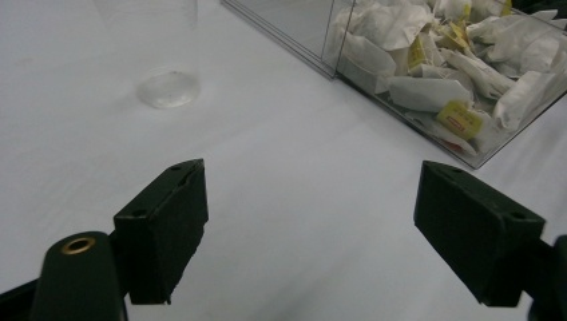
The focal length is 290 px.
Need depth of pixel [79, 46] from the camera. 10.2 inches
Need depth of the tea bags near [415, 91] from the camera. 8.5 inches
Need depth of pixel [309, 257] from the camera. 6.3 inches
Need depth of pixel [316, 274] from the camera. 6.0 inches
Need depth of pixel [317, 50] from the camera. 10.7 inches
